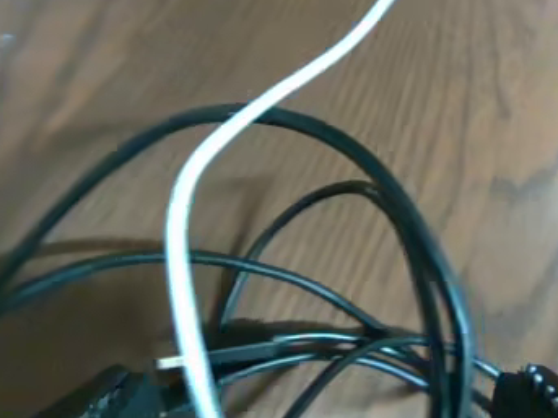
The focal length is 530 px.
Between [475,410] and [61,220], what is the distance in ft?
0.59

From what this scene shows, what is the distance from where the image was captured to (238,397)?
7.63 inches

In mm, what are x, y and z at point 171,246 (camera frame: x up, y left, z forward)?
(-15, 41, 210)

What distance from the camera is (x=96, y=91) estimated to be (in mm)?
236

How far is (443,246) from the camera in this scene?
0.789ft

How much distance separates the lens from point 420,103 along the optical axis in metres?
0.28

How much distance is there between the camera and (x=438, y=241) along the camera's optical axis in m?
0.24

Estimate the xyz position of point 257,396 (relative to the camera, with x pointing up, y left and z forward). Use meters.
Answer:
(-0.069, 0.007, 0.195)

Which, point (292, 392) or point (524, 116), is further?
point (524, 116)

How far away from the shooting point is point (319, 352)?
0.673 ft

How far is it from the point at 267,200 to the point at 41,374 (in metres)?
0.11

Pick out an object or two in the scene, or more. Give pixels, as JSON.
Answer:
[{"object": "white cable", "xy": [183, 226]}]

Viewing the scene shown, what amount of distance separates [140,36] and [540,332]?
0.758 feet

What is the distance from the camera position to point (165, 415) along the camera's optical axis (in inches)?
7.34

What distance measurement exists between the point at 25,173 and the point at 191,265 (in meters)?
0.07

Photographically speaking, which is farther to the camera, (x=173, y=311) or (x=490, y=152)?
(x=490, y=152)

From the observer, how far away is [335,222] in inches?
9.20

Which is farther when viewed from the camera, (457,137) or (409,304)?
(457,137)
